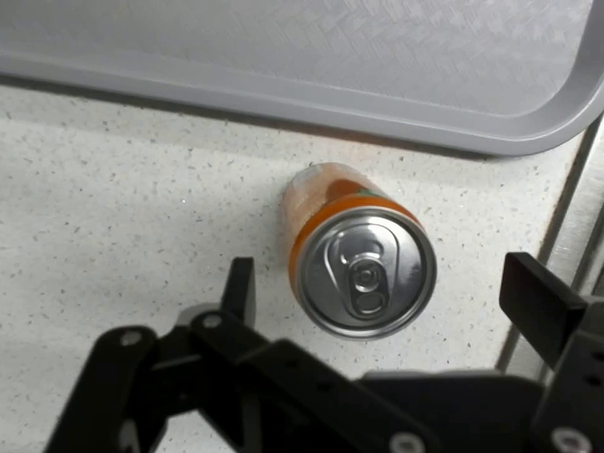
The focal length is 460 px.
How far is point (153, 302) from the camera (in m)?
0.28
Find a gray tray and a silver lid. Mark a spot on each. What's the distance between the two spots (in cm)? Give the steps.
Gray tray: at (485, 76), depth ≈ 25.4 cm
Silver lid: at (365, 274), depth ≈ 17.8 cm
Offset across the image ≈ 12.8 cm
Depth offset = 25.4 - 17.8 = 7.6 cm
Total distance = sqrt(offset across the image^2 + depth offset^2) = sqrt(12.8^2 + 7.6^2) = 14.9 cm
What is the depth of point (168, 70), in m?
0.24
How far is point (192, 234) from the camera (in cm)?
26.9
